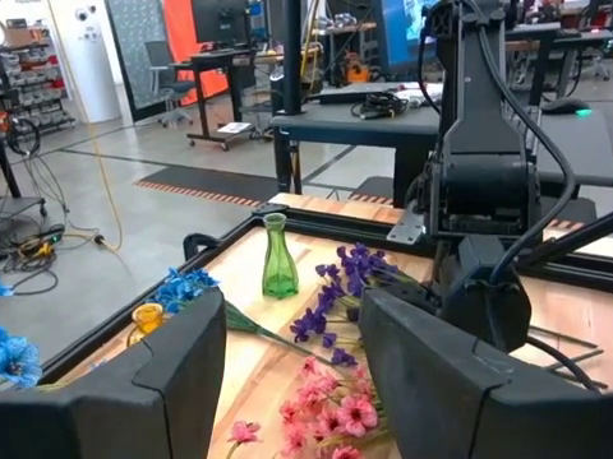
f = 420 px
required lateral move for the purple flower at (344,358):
right
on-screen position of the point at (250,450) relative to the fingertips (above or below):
below
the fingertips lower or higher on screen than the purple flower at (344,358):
higher
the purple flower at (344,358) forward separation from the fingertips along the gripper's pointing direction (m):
0.341
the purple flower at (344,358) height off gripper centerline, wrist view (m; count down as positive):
0.272
